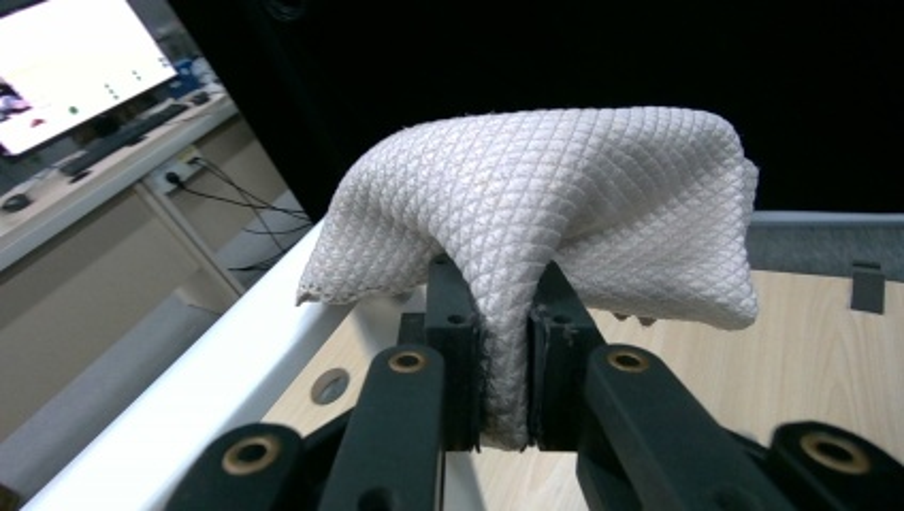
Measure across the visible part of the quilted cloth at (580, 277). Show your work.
Actual size: about 10.9 cm
Edges: (299, 285), (748, 273)
Size in the image = sqrt((748 - 299)^2 + (285 - 273)^2) = 449 px
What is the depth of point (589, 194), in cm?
9.5
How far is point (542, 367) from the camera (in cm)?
7.9
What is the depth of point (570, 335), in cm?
7.6
